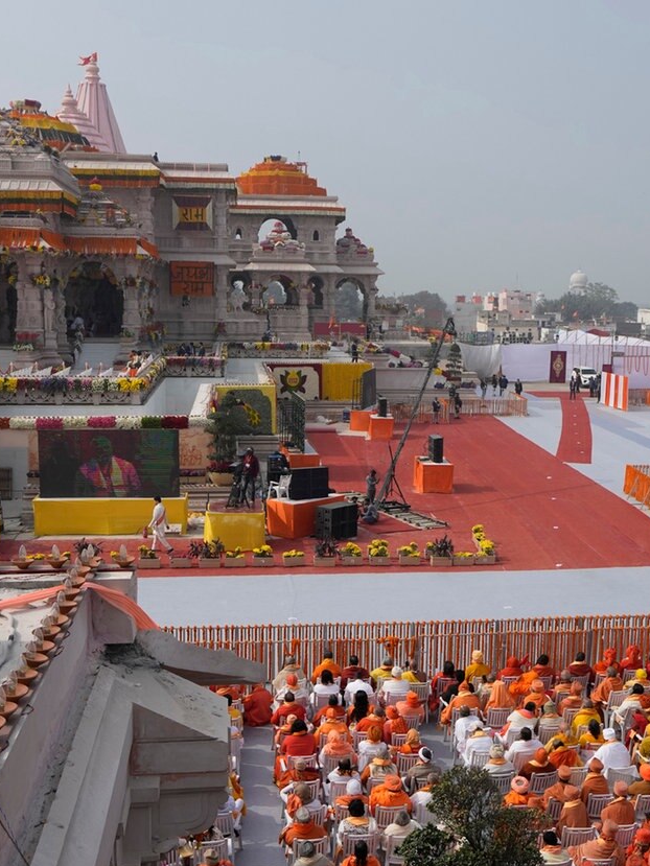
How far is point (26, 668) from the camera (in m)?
5.430
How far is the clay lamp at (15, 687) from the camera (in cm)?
524.6
